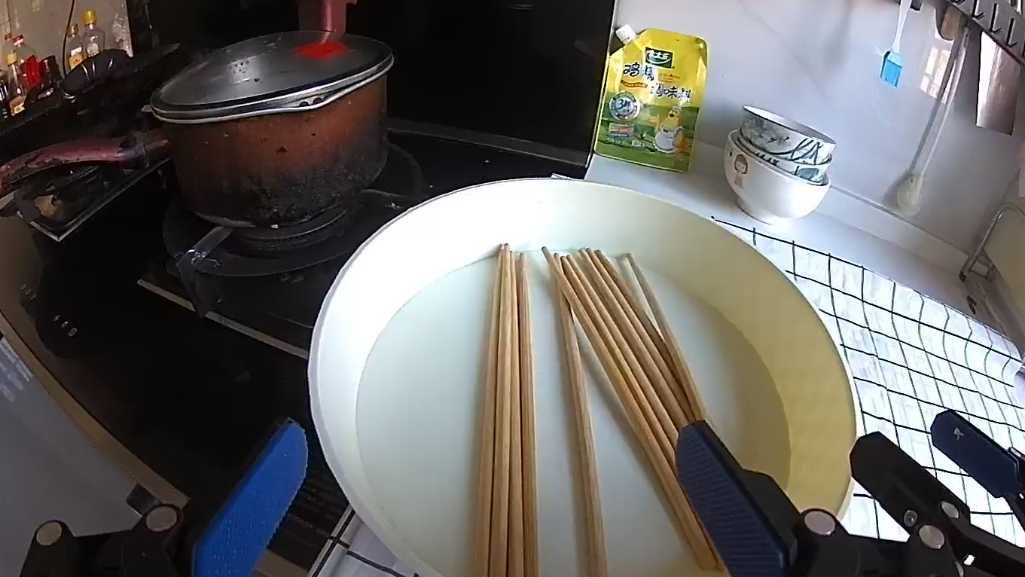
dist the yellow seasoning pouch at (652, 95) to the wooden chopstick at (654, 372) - 39.3 centimeters
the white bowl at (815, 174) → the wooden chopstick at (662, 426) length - 36.3 centimeters
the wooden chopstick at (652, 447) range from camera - 22.7 centimeters
